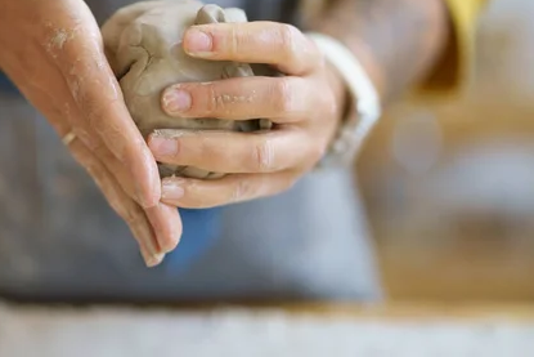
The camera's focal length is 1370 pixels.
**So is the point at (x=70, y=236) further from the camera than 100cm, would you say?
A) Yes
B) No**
B

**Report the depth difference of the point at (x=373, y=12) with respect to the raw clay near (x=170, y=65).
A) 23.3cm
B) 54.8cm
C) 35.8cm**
A

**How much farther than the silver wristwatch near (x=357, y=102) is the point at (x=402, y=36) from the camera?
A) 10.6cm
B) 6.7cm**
A

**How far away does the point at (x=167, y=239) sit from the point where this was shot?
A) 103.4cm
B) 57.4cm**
B

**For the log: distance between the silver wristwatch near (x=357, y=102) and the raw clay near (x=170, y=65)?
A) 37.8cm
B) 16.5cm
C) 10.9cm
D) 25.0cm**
B

